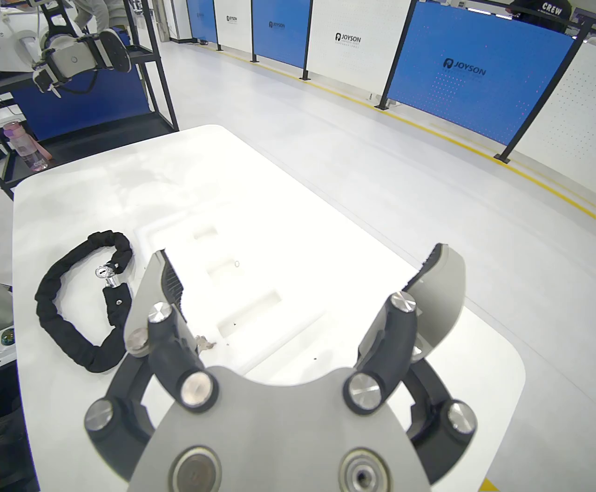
Find the distance between point (x=461, y=117) and the camera.
215.1cm
Please compute the straight-line distance between point (x=138, y=283) and point (x=173, y=178).
29.6cm
Which one is closer up, point (x=173, y=178) or point (x=138, y=283)?
point (x=138, y=283)
distance from camera to point (x=145, y=223)?
45.3cm
